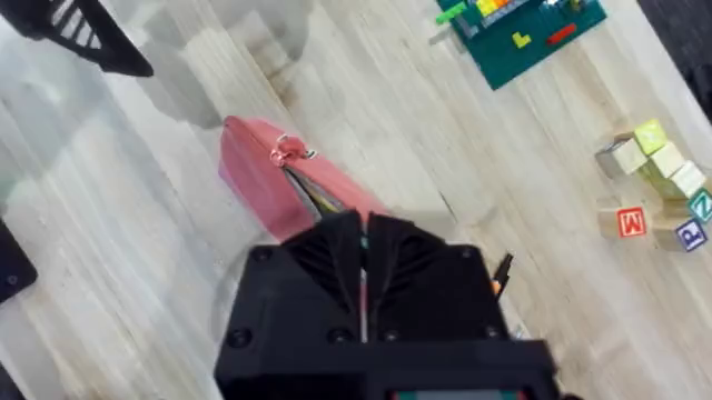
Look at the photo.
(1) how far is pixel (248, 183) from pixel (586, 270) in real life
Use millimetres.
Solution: 372
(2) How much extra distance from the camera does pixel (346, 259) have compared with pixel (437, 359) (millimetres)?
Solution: 54
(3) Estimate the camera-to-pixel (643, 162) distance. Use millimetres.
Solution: 429
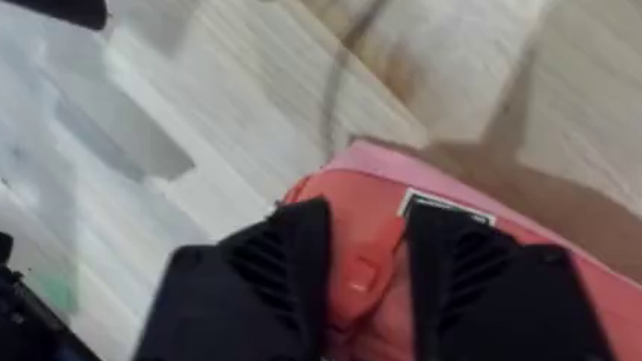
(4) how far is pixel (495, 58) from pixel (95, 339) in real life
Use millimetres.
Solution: 321
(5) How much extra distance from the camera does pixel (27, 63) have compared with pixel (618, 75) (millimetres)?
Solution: 119
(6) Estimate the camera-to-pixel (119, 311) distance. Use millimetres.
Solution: 365
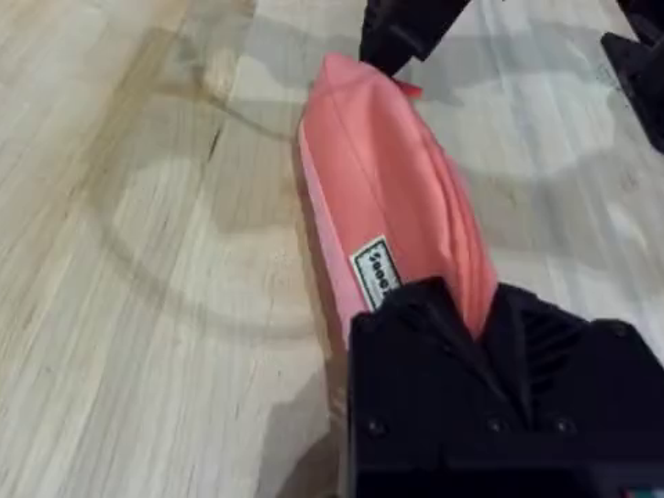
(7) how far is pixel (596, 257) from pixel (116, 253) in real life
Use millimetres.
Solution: 310
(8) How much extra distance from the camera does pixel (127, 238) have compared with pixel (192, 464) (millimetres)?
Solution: 53
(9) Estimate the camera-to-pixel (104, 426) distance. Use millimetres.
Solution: 202
